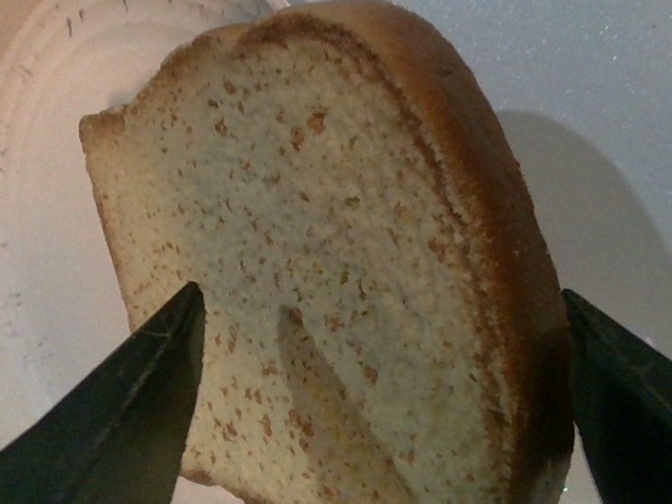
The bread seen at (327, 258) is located 1 cm from the end effector's fingertips.
